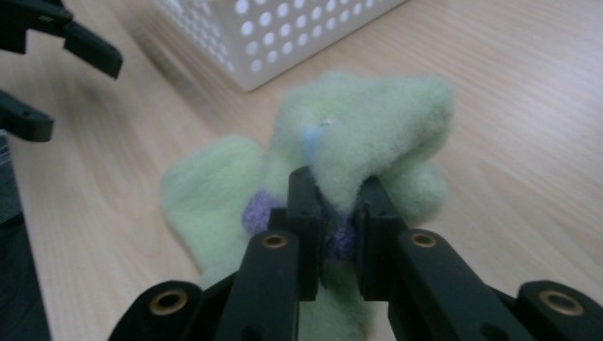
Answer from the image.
**Please report the distance between the lens and point (83,266). Answer in mm. A rough figure will do. Answer in a sentence.**
The depth is 183 millimetres.

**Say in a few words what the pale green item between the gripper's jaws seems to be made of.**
Soft, fuzzy fabric

**Any idea how far the basket at (285,31) is from the counter at (512,142) (mm)? A rough figure will do. Tell me briefly.**
Approximately 174 millimetres.

**Going by depth from the camera, is the basket at (285,31) the nearer one relative to point (151,229)? Return a boolean.**
False

**If you measured from the camera, would the counter at (512,142) or the sock at (361,134) be closer? Answer in a sentence.**
It's the sock.

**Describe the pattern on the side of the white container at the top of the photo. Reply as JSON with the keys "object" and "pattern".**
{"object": "white container", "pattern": "rows of small round holes"}

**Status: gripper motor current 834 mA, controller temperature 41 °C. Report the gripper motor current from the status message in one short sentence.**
The gripper motor current is 834 mA.

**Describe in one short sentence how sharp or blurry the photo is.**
The photo is somewhat soft and grainy rather than crisp.

